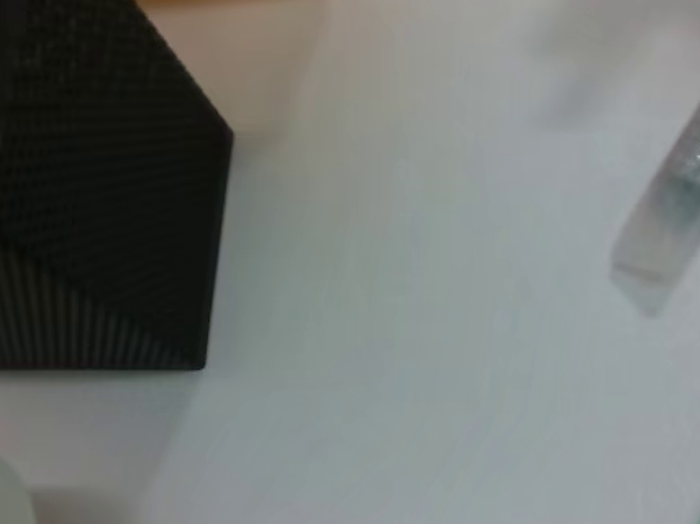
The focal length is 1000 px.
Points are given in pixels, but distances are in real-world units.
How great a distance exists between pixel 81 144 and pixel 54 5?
2.7 centimetres

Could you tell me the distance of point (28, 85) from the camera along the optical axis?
182 millimetres

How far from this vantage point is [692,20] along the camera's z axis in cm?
26.2

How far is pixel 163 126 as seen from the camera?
238 mm

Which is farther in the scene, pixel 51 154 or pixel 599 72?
pixel 599 72

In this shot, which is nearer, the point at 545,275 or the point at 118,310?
the point at 118,310

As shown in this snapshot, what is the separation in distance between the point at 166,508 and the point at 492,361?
0.293ft

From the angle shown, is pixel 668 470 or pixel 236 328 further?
pixel 236 328

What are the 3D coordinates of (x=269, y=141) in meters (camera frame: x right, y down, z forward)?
(-0.023, -0.034, 0.281)

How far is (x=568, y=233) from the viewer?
0.817 ft

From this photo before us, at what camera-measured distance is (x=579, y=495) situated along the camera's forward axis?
226 mm

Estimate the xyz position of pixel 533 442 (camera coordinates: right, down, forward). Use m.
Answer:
(0.042, 0.042, 0.232)

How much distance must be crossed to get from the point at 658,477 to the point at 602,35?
0.114 meters

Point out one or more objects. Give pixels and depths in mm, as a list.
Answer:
- pen holder [10,136]: 176 mm

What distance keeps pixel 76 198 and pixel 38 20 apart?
3.5 cm

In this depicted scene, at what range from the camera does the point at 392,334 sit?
251 millimetres

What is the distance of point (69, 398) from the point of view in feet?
0.877

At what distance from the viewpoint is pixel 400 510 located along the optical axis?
23.4cm
